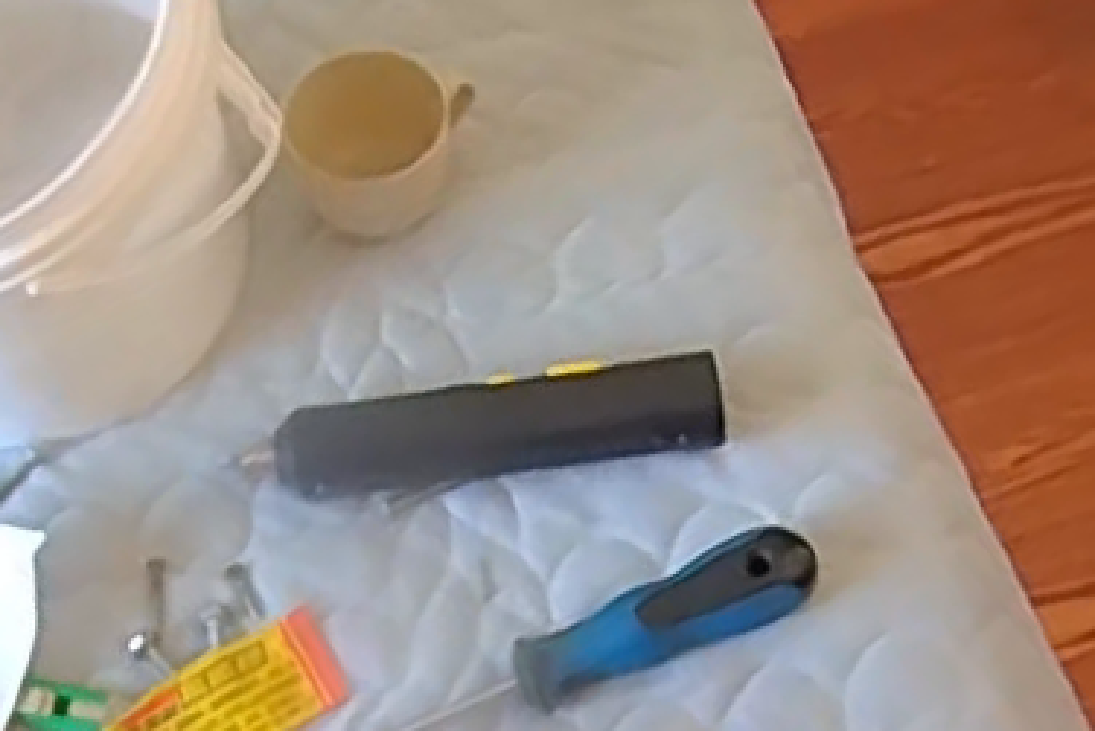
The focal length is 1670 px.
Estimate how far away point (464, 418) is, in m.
0.599
